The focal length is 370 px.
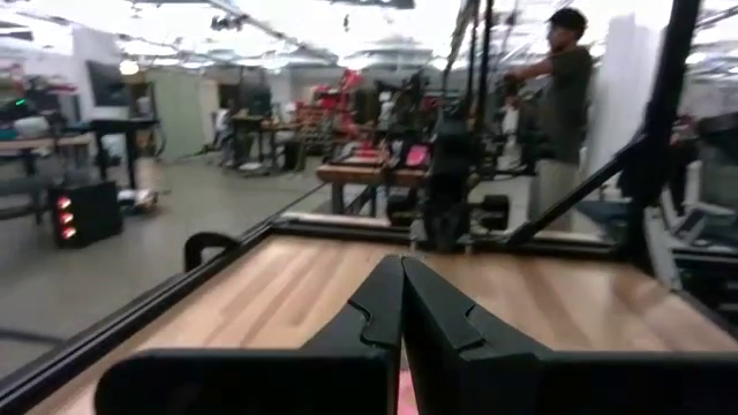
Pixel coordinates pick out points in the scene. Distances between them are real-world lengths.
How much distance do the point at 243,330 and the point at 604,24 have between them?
3.978 m

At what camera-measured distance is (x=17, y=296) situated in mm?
2210

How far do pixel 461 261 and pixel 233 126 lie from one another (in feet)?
16.802

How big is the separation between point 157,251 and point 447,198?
9.693ft

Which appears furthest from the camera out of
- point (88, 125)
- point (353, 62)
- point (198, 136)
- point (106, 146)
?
point (198, 136)

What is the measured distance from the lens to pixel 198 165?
5.430 metres

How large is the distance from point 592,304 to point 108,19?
5.975 meters

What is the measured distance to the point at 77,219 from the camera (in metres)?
3.060

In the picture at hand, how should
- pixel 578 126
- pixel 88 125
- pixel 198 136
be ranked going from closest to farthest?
pixel 578 126
pixel 88 125
pixel 198 136

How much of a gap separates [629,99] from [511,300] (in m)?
3.252

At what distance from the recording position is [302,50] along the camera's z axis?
487.4cm

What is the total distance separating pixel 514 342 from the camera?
61 mm

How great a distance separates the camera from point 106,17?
15.037 ft

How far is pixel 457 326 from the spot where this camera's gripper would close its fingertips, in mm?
43

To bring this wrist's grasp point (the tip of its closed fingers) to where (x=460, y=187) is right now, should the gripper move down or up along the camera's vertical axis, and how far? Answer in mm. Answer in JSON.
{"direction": "up", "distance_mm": 55}

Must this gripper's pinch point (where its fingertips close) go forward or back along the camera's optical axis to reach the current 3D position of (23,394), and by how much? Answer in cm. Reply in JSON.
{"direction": "forward", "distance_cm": 23.8}

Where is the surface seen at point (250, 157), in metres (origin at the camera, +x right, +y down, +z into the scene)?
(-1.722, -0.760, 5.303)

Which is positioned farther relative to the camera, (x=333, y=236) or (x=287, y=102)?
(x=287, y=102)

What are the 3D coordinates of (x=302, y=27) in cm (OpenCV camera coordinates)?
(-89.0, -236.3, 477.7)

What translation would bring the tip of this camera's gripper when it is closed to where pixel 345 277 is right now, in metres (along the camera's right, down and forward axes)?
(-0.056, 0.096, 0.538)

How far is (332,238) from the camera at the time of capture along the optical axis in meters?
0.844

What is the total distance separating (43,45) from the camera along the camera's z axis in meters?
4.019

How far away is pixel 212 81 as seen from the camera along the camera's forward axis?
506.9cm

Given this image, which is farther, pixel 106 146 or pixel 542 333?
pixel 106 146

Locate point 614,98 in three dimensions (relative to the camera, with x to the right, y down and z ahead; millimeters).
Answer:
(2092, -970, 3195)

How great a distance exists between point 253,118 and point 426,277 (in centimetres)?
550.6

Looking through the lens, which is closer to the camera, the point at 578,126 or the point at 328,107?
the point at 578,126
